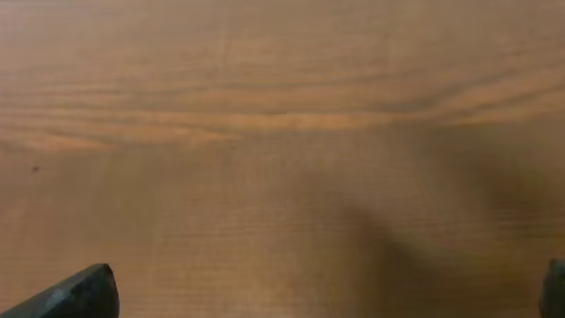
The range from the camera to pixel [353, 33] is 14 inches.
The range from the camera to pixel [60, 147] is 14 inches.
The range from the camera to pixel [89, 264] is 11 inches.
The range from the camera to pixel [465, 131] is 11 inches.
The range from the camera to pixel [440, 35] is 13 inches.
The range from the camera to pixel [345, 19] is 15 inches.
